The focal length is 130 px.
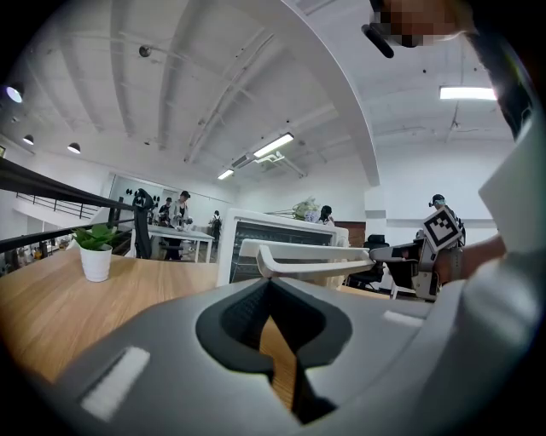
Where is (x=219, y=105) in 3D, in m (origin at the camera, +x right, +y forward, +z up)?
(-1.095, 2.144, 2.388)

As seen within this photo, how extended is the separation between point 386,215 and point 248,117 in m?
3.711

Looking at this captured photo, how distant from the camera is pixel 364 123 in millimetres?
968

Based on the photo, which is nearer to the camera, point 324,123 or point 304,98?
point 304,98

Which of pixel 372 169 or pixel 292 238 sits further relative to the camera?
pixel 372 169

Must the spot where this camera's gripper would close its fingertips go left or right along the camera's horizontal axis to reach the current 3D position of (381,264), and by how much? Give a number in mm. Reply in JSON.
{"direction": "right", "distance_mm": 1914}

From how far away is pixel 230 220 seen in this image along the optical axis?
0.921 feet

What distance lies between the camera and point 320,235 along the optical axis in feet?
1.307

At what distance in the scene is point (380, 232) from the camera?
2.123 m

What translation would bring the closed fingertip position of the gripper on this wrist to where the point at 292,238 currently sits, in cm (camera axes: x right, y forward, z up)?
(5.5, 26.1, -1.5)

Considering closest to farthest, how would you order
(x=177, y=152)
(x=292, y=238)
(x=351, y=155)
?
(x=292, y=238)
(x=351, y=155)
(x=177, y=152)

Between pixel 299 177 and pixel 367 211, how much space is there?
2.432 meters

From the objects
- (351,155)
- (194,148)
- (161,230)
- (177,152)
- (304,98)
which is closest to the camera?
(161,230)

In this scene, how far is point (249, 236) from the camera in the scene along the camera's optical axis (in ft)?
1.045

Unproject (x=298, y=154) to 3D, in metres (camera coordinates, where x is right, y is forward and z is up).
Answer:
(0.817, 3.565, 1.831)

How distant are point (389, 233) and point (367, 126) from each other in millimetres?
2272

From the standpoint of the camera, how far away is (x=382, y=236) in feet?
6.399

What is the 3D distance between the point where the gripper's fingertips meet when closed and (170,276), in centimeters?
53.8

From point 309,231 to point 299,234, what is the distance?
0.110 feet

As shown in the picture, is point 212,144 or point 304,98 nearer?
point 304,98

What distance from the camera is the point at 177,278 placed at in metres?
0.413

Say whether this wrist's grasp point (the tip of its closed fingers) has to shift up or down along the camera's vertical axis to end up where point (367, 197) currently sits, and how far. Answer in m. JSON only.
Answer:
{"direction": "up", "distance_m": 0.447}

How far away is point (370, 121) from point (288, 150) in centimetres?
220.0

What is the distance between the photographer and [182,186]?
4.723m

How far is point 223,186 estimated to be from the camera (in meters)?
5.688

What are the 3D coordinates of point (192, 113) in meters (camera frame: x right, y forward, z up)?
(-2.036, 2.504, 2.670)

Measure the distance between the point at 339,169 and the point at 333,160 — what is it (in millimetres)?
401
